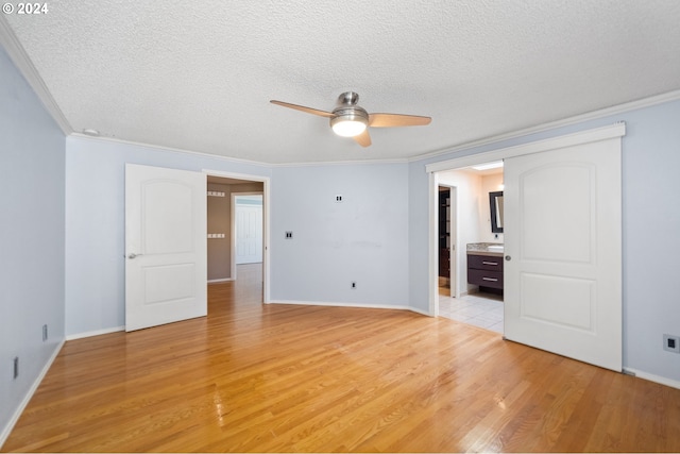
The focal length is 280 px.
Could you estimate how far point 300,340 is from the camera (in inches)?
121

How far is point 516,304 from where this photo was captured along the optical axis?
3037 millimetres

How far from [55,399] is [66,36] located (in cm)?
239

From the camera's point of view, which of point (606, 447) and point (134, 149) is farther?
point (134, 149)

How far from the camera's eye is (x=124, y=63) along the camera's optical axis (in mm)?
1765

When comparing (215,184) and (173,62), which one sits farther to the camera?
(215,184)

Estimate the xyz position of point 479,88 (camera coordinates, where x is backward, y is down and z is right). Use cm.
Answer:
(-209, -103, 105)

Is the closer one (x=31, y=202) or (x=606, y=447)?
(x=606, y=447)

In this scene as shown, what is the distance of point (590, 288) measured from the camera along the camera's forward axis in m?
2.56

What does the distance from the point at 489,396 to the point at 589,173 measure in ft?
7.08

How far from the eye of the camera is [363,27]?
1.44 meters

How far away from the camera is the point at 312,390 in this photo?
84.1 inches

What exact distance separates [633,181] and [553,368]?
5.74ft

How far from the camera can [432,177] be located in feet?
12.8

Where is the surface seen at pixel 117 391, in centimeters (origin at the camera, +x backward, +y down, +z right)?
(-211, 125, -168)

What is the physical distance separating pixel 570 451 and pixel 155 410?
8.37ft

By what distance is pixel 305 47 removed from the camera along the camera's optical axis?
1.59m

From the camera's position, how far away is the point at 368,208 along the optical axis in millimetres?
4344

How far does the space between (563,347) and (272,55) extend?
3.53 meters

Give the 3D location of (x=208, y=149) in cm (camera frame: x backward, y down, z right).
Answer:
(-370, -103, -174)

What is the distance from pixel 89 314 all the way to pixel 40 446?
2.00m

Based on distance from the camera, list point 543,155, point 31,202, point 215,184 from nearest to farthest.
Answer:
point 31,202 < point 543,155 < point 215,184

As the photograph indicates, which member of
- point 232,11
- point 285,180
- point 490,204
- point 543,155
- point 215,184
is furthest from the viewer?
point 215,184
